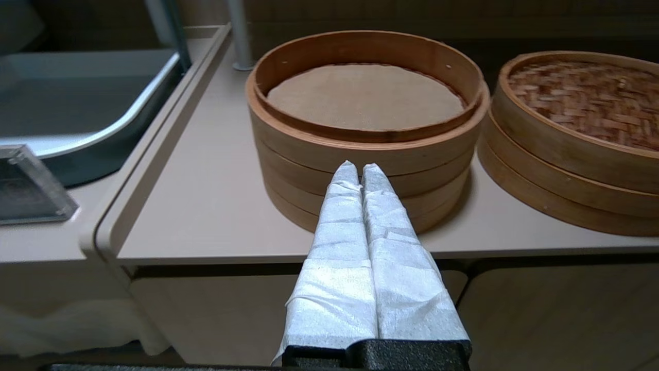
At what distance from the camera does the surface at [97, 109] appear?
Approximately 54.0 cm.
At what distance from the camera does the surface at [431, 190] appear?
Approximately 32.1 cm.
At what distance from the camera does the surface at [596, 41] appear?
Approximately 76.7 cm.
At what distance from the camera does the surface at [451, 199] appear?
Approximately 36.0 cm.
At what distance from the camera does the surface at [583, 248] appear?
Approximately 34.7 cm.
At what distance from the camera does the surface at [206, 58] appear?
Approximately 65.0 cm.
